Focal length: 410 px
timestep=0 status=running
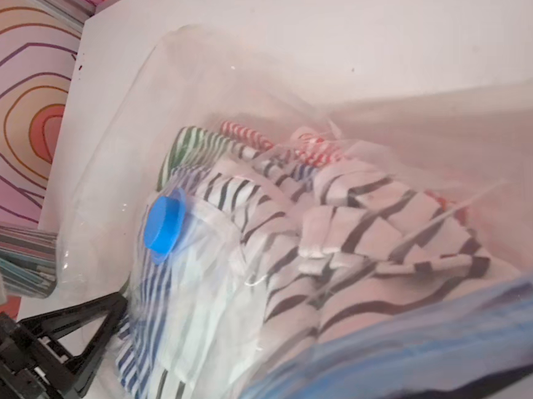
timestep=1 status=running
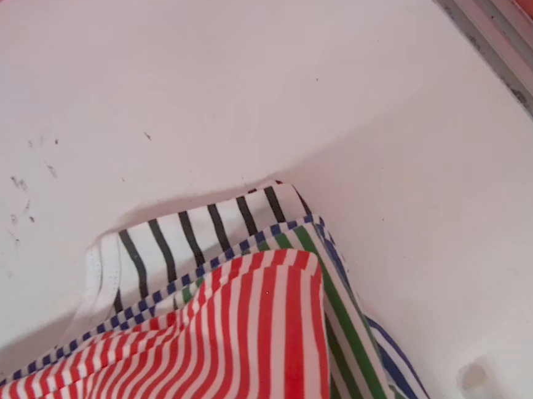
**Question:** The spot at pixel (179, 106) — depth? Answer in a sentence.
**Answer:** The camera is separated from the spot at pixel (179, 106) by 30.0 centimeters.

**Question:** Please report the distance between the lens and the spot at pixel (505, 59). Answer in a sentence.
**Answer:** From the viewpoint of this photo, the spot at pixel (505, 59) is 25.7 centimeters away.

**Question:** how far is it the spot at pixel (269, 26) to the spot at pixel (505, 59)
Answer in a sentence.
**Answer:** The 3D distance between the spot at pixel (269, 26) and the spot at pixel (505, 59) comes to 15.6 centimeters.

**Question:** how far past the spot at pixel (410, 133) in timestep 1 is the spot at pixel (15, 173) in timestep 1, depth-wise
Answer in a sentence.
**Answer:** Along the viewing axis, the spot at pixel (15, 173) in timestep 1 lies beyond the spot at pixel (410, 133) in timestep 1 by 6.9 centimeters.

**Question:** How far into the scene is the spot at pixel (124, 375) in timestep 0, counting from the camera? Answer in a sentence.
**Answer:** From the lens, the spot at pixel (124, 375) in timestep 0 is about 34.9 centimeters away.

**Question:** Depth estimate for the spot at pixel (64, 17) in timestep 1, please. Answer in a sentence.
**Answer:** The spot at pixel (64, 17) in timestep 1 lies at roughly 35.8 centimeters from the camera.

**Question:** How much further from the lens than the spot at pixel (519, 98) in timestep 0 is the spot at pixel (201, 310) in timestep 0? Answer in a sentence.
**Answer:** The additional distance from the camera to the spot at pixel (201, 310) in timestep 0, beyond the spot at pixel (519, 98) in timestep 0, is 4.3 centimeters.

